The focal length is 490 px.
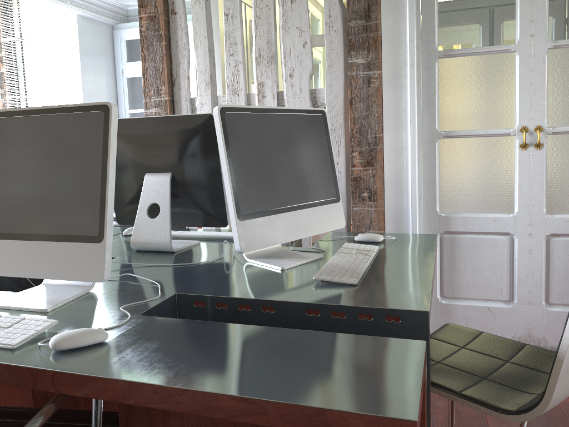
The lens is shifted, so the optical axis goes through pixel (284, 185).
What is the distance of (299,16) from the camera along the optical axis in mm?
2733

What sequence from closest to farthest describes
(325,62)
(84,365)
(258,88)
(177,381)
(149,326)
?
1. (177,381)
2. (84,365)
3. (149,326)
4. (258,88)
5. (325,62)

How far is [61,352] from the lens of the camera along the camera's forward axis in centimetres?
92

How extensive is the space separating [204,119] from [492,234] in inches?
65.6

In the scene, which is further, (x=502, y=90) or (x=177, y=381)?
(x=502, y=90)

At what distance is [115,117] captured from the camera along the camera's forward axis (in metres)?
1.15

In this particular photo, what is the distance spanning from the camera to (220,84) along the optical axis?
321 cm

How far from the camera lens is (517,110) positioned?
2.44 metres

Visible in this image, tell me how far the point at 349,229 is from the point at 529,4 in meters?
1.45

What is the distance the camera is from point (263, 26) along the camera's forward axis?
280 centimetres

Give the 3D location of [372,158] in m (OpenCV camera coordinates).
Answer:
(0.47, -0.15, 2.64)

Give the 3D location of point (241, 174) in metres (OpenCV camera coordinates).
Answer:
(-0.12, -0.03, 1.39)

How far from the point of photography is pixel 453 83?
2.53m

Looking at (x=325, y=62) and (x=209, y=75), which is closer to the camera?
(x=209, y=75)

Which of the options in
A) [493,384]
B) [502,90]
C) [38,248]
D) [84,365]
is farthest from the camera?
[502,90]

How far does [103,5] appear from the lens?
21.1 feet

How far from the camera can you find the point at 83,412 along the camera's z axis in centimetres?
118

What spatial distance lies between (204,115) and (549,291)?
1.95 metres

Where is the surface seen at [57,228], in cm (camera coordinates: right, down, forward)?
(-54, 10, 116)

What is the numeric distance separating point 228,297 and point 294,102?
1.75m

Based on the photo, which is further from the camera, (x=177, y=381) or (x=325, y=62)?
(x=325, y=62)

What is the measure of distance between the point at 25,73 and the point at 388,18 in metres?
2.58

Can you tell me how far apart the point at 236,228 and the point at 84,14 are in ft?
19.3
